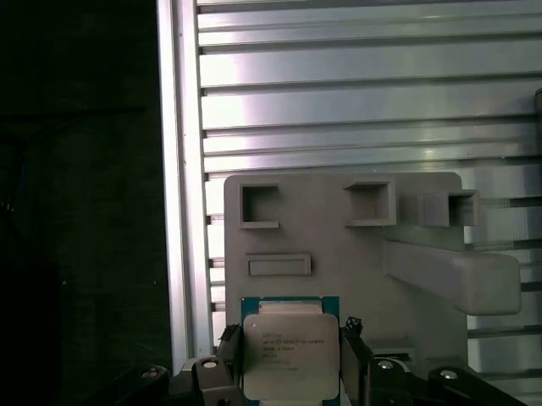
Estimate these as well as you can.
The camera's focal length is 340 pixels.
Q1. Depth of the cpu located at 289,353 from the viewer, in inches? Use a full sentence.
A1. The cpu located at 289,353 has a depth from the camera of 5.8 in.

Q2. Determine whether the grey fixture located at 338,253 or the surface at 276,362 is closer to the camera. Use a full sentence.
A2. Between the grey fixture located at 338,253 and the surface at 276,362, the one that comes first in depth is the surface at 276,362.

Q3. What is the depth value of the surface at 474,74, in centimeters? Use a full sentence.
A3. Looking through the camera, the surface at 474,74 is about 31.4 cm away.

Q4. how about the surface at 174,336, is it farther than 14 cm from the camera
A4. yes

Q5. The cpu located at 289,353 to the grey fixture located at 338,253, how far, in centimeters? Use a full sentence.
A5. As the crow flies, the cpu located at 289,353 to the grey fixture located at 338,253 is 16.5 cm.

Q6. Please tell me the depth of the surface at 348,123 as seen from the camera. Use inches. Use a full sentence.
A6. The distance between the lens and the surface at 348,123 is 12.3 in.

